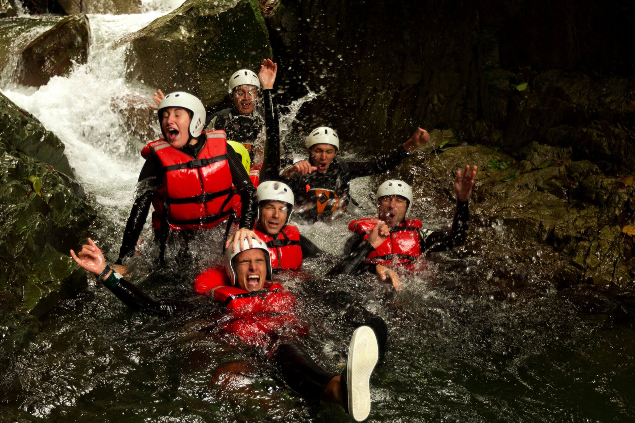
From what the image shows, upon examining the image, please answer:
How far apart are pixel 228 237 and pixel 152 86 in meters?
4.94

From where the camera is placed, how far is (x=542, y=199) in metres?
6.56

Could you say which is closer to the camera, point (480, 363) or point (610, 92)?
point (480, 363)

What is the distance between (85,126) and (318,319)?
630 cm

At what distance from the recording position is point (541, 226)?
20.3 feet

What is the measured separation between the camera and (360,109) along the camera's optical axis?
8.98 meters

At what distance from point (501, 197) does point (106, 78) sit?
7.14 metres

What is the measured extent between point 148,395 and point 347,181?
3.89 meters

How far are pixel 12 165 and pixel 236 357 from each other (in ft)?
10.2

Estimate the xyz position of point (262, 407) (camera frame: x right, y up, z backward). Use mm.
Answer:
(-389, -1391, -3629)

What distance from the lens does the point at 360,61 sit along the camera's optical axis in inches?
346

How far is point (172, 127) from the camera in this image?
5.01 meters

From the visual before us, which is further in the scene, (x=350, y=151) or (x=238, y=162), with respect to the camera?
(x=350, y=151)

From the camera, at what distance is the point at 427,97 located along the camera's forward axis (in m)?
8.28

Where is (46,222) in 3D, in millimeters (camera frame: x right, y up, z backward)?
(-2807, -118, -5301)

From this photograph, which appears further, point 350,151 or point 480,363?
point 350,151

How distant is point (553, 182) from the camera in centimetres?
662

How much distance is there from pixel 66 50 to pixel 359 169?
6154mm

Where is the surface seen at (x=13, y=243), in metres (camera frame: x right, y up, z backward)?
(-2.83, -0.30, -4.75)

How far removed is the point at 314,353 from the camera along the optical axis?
422 cm

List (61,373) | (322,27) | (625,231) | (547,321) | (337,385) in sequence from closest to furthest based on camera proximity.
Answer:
(337,385) → (61,373) → (547,321) → (625,231) → (322,27)

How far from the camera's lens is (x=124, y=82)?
30.6 ft

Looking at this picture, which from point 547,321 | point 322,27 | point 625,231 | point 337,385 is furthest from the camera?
point 322,27
